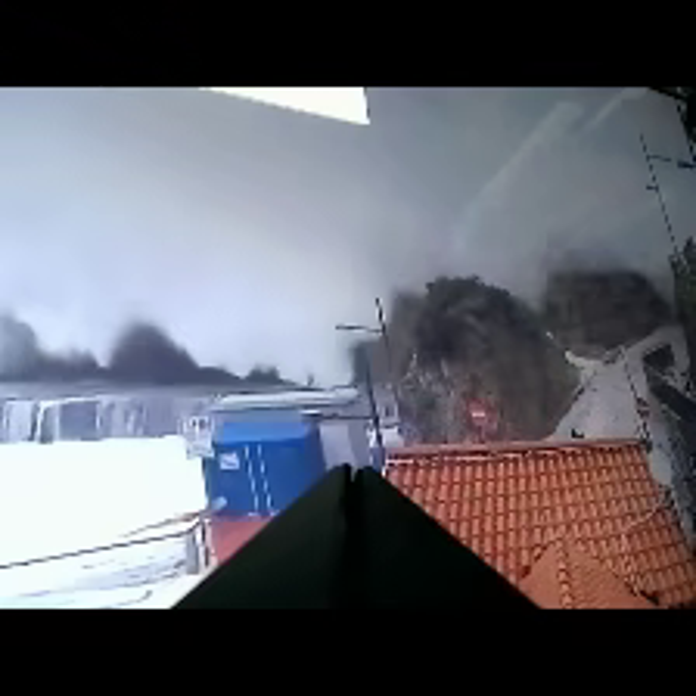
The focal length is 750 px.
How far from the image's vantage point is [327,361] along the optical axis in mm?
657

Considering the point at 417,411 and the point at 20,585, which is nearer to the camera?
the point at 20,585

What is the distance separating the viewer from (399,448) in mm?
658

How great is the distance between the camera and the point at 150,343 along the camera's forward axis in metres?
0.58

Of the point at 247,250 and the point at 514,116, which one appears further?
the point at 514,116

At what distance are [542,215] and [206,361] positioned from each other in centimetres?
50.3

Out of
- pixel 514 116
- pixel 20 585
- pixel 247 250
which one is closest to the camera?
pixel 20 585

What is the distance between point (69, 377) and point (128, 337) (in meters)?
0.06

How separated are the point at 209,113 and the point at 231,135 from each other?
1.11 inches

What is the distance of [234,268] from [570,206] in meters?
0.50

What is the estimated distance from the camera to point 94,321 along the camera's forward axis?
0.56 metres

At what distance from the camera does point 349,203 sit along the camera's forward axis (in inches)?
29.24

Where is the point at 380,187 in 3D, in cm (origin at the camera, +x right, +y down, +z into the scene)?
(5.7, -17.8, 77.3)

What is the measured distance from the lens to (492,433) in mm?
726

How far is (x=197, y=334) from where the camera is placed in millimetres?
603

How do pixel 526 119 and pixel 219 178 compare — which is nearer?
pixel 219 178

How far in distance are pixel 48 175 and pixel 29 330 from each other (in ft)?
0.45

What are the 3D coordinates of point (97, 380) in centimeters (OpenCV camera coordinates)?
(-16.6, 1.5, 54.4)

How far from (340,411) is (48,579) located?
270 millimetres

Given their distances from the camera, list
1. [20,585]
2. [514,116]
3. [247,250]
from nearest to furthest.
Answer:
[20,585]
[247,250]
[514,116]

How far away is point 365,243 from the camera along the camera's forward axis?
734 mm

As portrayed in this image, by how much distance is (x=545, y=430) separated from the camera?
0.77m

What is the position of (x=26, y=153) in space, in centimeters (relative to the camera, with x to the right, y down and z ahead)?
(-23.4, -16.2, 58.5)
